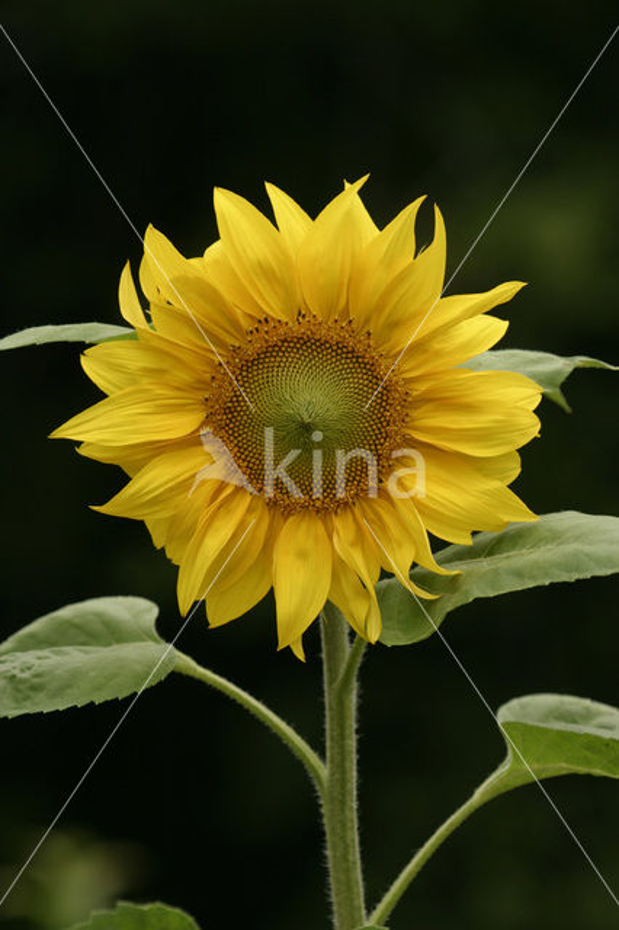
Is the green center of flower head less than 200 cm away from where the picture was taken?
yes
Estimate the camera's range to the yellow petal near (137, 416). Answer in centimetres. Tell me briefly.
71.7 cm.
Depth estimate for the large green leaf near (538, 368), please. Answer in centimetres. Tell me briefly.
It's roughly 75.1 cm from the lens.
